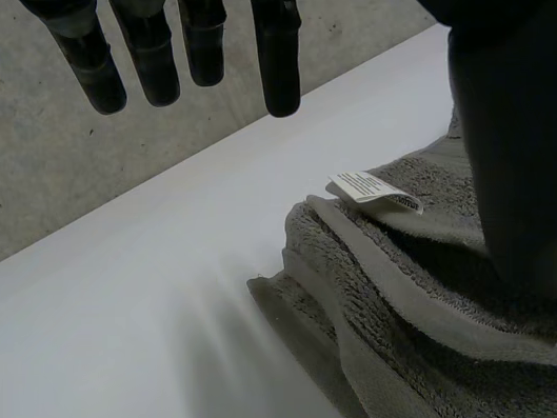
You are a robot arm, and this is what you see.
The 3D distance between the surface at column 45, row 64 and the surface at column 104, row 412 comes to 47 cm.
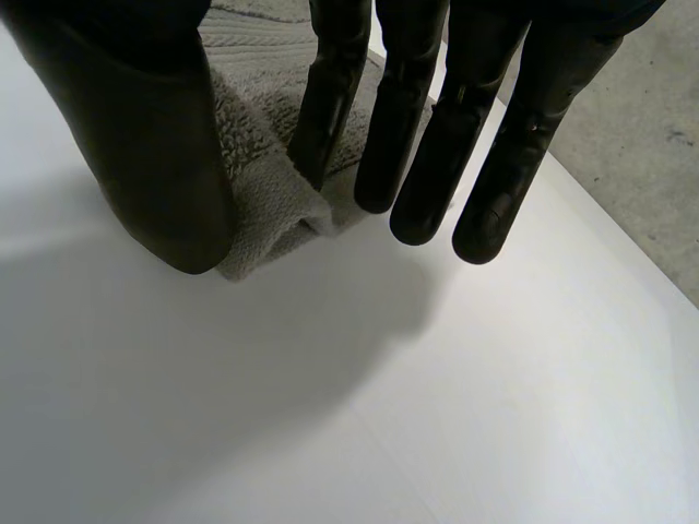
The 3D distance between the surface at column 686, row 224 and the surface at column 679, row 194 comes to 4 cm.
